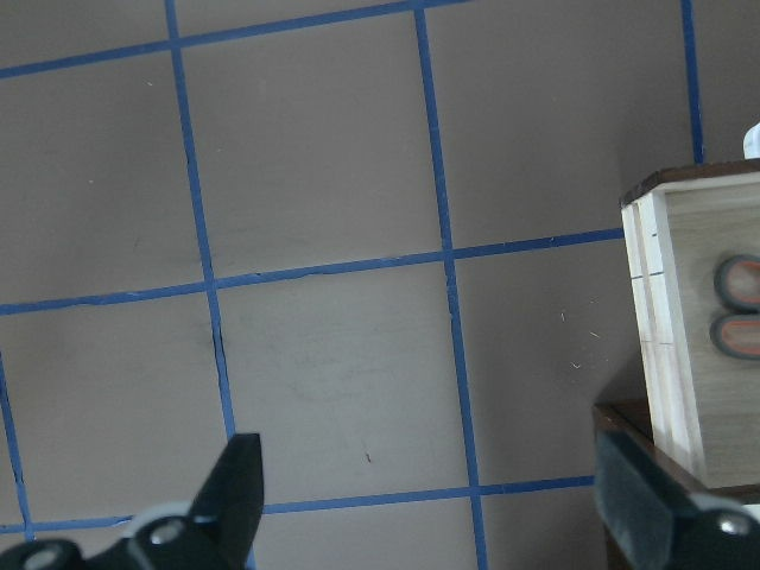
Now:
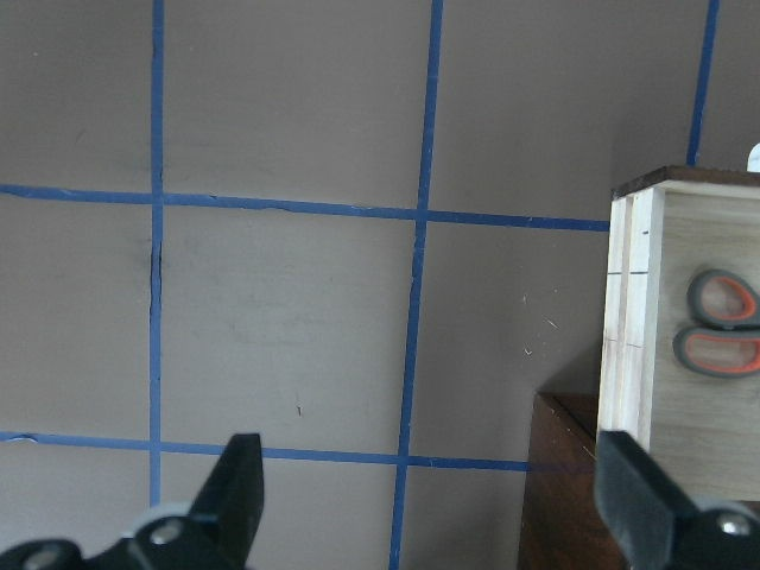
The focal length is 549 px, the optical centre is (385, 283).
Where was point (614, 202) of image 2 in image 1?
[623, 210]
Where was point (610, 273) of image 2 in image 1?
[634, 278]
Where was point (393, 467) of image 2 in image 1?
[467, 499]
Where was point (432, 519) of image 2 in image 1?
[515, 546]
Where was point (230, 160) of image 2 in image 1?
[268, 239]
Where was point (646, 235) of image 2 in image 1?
[655, 237]
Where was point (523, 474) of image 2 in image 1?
[597, 488]
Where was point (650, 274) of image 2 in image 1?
[666, 273]
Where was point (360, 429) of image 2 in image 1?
[428, 467]
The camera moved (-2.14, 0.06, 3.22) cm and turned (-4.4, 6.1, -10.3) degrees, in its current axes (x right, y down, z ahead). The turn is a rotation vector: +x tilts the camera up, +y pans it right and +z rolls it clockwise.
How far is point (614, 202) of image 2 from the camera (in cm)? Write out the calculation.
Same point in image 1: (623, 210)
Lens distortion: small
Corrected for the turn = (623, 210) rotated by (4.4, -6.1, 10.3) degrees = (571, 208)
Shift in x = 571 − 614 = -43 px
Pixels from centre = 571 − 385 = 186 px
Depth = (focal length × move right − pixels from centre × move ahead) / shift = (549 × (-2.14) − 186 × 3.22) / (-43) = (-1174.86 − 598.92) / (-43) = -1773.78 / (-43) = 41.3 cm
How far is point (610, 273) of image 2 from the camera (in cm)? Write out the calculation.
Same point in image 1: (634, 278)
Lens distortion: small
Corrected for the turn = (634, 278) rotated by (4.4, -6.1, 10.3) degrees = (568, 275)
Shift in x = 568 − 610 = -42 px
Pixels from centre = 568 − 385 = 183 px
Depth = (focal length × move right − pixels from centre × move ahead) / shift = (549 × (-2.14) − 183 × 3.22) / (-42) = (-1174.86 − 589.26) / (-42) = -1764.12 / (-42) = 42.0 cm
